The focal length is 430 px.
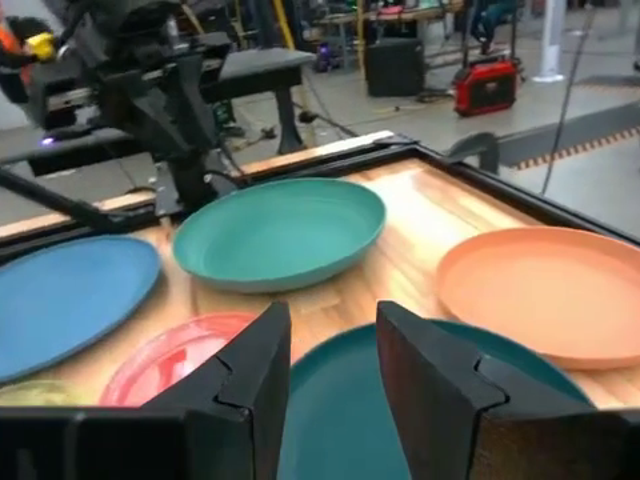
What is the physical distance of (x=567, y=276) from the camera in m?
0.40

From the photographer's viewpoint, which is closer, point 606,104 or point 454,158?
point 454,158

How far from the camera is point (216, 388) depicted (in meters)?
0.06

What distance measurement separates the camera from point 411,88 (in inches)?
155.42

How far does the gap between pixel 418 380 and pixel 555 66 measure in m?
4.57

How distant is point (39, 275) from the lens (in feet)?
1.68

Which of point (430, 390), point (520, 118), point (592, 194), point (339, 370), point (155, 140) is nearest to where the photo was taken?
point (430, 390)

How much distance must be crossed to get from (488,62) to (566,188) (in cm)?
163.3

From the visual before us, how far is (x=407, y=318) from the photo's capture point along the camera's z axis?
0.10 metres

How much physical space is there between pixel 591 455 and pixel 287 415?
0.27 m

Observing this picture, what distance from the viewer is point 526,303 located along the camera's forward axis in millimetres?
376

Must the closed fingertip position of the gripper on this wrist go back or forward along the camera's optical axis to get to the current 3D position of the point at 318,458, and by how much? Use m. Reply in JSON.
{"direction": "forward", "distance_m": 0.161}

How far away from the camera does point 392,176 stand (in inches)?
25.93

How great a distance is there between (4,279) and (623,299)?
0.64 metres

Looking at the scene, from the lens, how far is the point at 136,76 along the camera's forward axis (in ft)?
1.15

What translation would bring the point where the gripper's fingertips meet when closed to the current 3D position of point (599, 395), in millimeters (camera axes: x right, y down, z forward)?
(177, 82, 180)

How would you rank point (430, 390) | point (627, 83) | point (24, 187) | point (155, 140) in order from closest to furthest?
point (430, 390), point (155, 140), point (24, 187), point (627, 83)

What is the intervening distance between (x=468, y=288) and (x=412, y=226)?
135mm

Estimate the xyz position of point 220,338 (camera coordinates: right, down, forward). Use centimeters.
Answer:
(-9.0, 8.9, 38.7)

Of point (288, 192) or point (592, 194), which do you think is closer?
point (288, 192)

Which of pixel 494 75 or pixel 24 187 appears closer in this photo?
pixel 24 187

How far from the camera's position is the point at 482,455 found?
62mm

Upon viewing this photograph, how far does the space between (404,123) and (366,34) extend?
1519 millimetres

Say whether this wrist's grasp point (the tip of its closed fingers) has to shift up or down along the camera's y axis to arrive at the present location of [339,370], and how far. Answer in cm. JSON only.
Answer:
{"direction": "down", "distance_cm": 7.6}

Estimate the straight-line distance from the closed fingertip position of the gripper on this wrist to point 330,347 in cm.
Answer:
22.2

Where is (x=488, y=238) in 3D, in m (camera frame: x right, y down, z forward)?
(0.171, -0.002, 0.448)

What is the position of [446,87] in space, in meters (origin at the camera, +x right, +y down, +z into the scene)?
(1.104, -1.344, 3.864)
